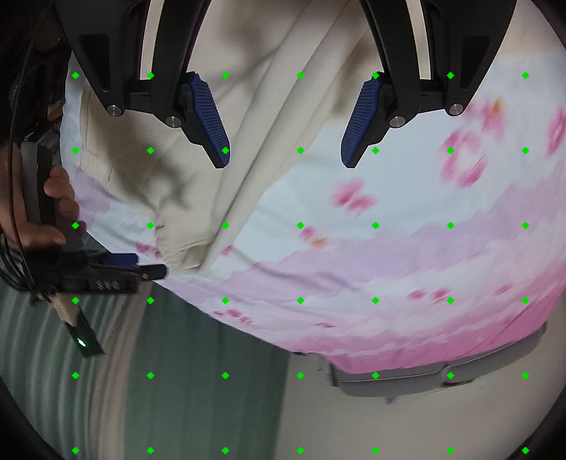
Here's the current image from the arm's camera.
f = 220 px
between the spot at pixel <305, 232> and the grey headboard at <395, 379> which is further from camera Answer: Looks like the grey headboard at <395, 379>.
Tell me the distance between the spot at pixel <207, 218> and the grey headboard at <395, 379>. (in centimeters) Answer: Roughly 175.2 cm in a straight line.
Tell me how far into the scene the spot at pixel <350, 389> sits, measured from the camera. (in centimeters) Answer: 136.0 cm or so.
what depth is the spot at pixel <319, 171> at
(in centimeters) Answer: Roughly 22.7 cm.
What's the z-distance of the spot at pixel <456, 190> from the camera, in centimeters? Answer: It's about 19.3 cm away.
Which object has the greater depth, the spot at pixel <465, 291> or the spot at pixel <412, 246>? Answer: Looks like the spot at pixel <465, 291>.
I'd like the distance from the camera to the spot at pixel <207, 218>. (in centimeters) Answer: I'd estimate 28.7 cm.
